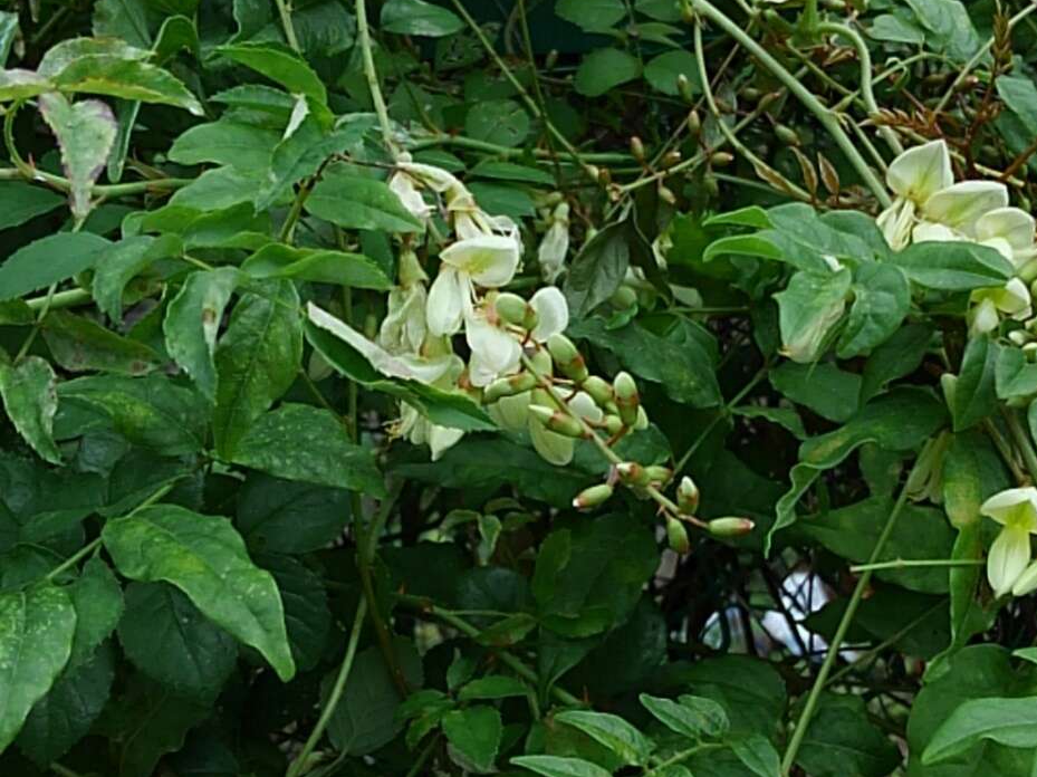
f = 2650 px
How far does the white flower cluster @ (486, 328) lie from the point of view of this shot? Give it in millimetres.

about 730 mm

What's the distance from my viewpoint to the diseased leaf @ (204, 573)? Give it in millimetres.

about 674 mm

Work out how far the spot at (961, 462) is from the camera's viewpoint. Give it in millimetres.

about 764 mm

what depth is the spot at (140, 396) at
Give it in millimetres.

about 725 mm

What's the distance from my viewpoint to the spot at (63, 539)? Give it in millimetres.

about 731 mm

